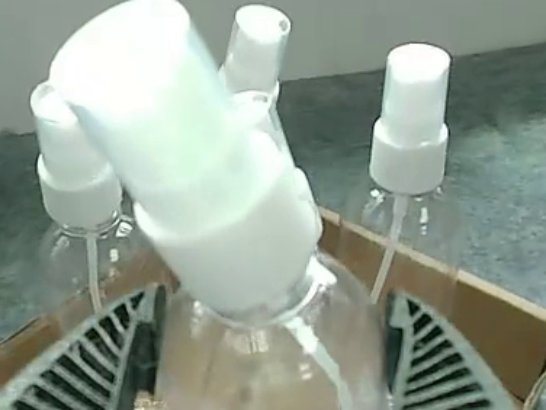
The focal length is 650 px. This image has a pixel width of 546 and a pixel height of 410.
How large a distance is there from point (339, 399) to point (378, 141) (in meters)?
0.12

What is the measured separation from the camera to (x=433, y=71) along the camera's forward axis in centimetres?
19.3

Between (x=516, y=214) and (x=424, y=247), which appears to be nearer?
(x=424, y=247)

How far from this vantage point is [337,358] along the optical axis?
10.9 cm

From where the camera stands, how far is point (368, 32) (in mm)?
471

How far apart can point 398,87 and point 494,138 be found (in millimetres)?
239

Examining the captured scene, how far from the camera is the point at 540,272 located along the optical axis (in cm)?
31.9

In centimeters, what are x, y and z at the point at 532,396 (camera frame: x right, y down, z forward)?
(8.4, 6.2, 22.2)

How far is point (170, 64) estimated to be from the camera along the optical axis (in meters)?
0.08

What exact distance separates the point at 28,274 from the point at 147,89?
279mm

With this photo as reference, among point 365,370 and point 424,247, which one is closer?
point 365,370

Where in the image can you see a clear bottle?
(253, 387)

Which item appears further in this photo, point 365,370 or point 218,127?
point 365,370

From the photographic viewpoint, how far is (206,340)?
107 millimetres

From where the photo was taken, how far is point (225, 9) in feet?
1.41

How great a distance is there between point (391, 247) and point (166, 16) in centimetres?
15.8

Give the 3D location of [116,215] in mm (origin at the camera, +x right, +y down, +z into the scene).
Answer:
(-47, 3, 197)

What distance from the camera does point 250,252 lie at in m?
0.09
